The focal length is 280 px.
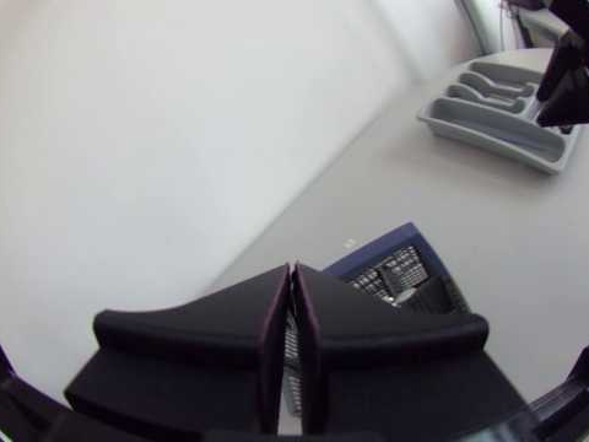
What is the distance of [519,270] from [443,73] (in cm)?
69.7

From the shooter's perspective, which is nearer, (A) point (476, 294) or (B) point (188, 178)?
(A) point (476, 294)

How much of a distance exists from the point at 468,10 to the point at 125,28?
0.944 metres

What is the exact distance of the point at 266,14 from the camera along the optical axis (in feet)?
1.823

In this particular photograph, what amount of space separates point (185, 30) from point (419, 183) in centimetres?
62.2

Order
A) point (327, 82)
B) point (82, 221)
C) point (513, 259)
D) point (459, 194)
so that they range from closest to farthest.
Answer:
1. point (513, 259)
2. point (459, 194)
3. point (82, 221)
4. point (327, 82)

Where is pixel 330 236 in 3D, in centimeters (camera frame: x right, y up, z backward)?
(7.7, -3.3, -58.7)

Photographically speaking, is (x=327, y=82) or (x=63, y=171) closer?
(x=63, y=171)

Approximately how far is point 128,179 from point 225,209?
0.262 meters

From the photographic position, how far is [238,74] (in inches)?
23.39

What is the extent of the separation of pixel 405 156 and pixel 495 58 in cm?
49.5

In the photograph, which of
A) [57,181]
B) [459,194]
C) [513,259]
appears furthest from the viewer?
[57,181]

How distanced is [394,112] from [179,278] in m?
0.782

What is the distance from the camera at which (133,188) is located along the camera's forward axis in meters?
0.587

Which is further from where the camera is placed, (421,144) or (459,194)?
(421,144)

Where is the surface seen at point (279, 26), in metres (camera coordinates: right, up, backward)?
(-0.038, 0.492, -0.581)

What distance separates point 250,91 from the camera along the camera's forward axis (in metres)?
0.624

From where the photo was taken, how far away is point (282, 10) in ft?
1.857

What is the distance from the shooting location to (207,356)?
0.125 feet

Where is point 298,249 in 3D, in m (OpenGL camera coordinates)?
(0.010, -0.065, -0.620)

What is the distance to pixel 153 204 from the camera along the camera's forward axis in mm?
624

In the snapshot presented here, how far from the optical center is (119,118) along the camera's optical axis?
0.512 metres

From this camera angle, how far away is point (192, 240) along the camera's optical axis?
70.1cm
